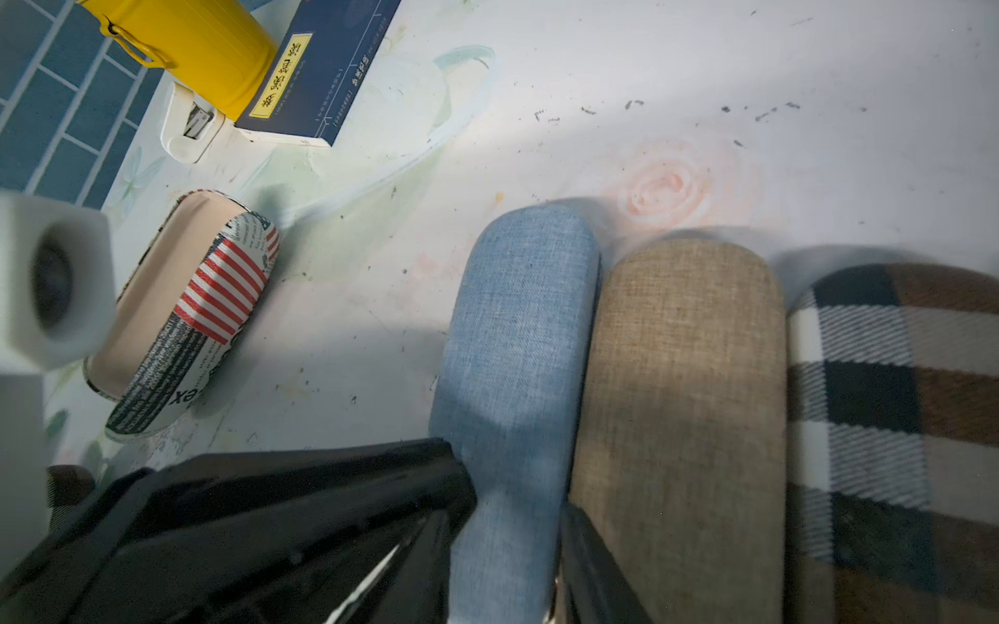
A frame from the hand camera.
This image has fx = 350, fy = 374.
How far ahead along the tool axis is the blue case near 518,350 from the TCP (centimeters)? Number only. 5.5
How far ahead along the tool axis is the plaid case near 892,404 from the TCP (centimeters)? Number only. 1.4
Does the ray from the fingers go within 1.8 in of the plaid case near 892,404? no
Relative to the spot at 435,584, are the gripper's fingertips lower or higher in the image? higher
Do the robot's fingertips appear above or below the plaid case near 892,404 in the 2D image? below
